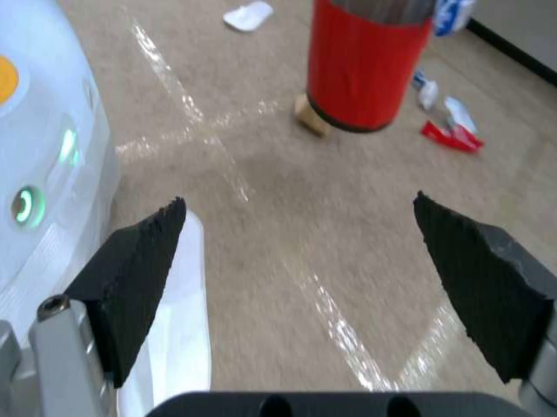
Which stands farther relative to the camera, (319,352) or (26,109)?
(319,352)

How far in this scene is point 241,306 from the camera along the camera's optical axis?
44.4 centimetres

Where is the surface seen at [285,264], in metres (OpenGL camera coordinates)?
(0.011, -0.075, -0.506)

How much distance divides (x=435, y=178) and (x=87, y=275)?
2.799 feet

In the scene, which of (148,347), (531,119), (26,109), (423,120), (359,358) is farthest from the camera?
(531,119)

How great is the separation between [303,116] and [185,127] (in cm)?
29.0

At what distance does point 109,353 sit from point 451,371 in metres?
0.55

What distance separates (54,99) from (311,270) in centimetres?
39.9

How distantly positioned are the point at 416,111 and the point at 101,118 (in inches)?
37.22

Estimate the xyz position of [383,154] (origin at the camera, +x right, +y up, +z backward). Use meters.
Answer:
(0.283, 0.110, -0.772)

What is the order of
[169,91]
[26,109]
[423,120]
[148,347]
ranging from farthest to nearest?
1. [423,120]
2. [169,91]
3. [148,347]
4. [26,109]

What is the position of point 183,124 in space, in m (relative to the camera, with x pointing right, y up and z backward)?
(-0.211, 0.138, -0.621)

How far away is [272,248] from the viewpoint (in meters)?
0.52

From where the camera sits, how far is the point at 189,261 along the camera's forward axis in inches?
17.78

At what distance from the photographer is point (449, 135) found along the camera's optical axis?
89.6cm

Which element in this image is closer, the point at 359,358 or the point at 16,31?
the point at 16,31

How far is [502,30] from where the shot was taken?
1746 millimetres

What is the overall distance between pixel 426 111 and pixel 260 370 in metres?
0.92

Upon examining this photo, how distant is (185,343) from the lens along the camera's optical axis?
1.249ft

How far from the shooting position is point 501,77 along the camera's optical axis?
1446 millimetres

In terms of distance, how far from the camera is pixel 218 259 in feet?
1.56

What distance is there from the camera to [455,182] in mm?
795

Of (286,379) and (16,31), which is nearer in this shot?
(16,31)
